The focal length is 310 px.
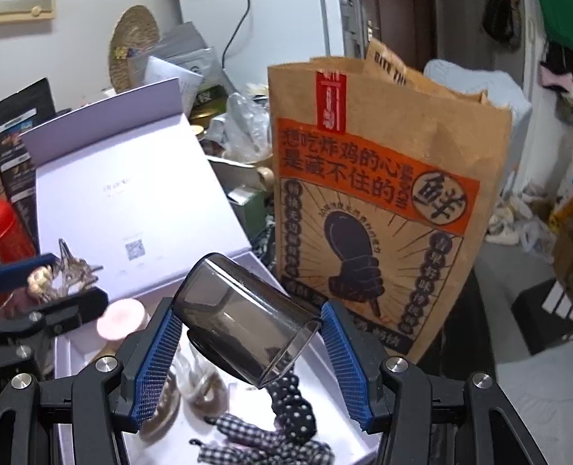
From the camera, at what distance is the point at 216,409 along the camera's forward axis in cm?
22.0

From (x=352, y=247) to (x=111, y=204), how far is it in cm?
25.5

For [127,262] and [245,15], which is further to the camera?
[245,15]

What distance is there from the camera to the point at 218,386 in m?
0.225

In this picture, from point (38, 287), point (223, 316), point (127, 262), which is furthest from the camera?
point (127, 262)

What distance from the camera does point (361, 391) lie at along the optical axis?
0.231 feet

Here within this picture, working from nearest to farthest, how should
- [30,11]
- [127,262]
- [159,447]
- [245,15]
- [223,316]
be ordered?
[223,316], [159,447], [127,262], [30,11], [245,15]

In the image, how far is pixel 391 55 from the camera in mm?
166

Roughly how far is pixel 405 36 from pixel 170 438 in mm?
3917

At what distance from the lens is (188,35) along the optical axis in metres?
0.440

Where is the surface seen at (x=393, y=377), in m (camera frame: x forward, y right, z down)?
(0.072, 0.029, 0.038)

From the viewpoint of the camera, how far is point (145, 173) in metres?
0.323

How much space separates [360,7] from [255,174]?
3.436m

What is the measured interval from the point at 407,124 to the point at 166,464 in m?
0.295

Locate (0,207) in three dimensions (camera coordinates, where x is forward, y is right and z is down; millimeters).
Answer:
(249, -343, -27)

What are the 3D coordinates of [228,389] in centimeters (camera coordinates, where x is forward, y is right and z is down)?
(23.2, -4.6, 13.3)

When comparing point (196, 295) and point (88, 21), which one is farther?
point (88, 21)

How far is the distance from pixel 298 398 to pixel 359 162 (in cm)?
16.3

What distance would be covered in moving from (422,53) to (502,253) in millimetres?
2765

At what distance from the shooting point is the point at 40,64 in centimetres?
41.6

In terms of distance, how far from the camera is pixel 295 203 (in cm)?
23.4

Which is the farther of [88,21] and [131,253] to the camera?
[88,21]

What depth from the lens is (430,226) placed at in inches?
6.69
